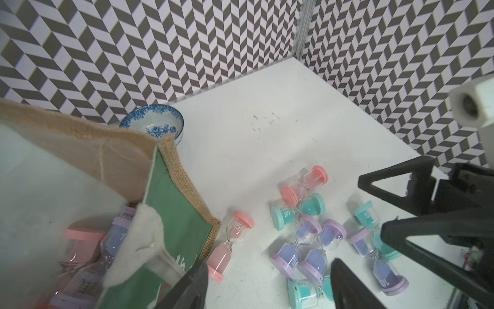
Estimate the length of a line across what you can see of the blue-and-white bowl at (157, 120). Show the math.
True span ≈ 11.7 cm
Edges: (131, 112), (182, 128)
Apparent span = √((182 - 131)² + (128 - 112)²) = 53 px
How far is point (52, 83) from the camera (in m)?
0.338
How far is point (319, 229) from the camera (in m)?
0.315
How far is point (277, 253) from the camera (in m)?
0.317
